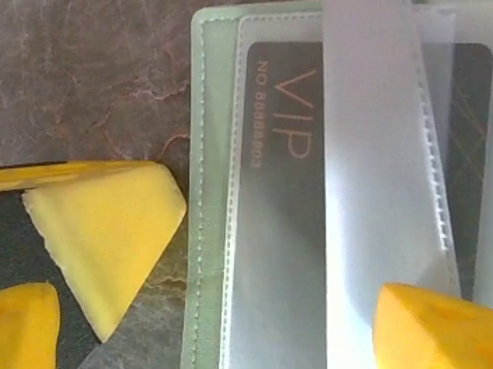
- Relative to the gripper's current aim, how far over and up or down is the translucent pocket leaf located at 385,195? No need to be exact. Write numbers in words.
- right: thirty-two millimetres, up: twelve millimetres
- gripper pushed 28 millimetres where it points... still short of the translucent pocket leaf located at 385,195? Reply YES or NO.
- NO
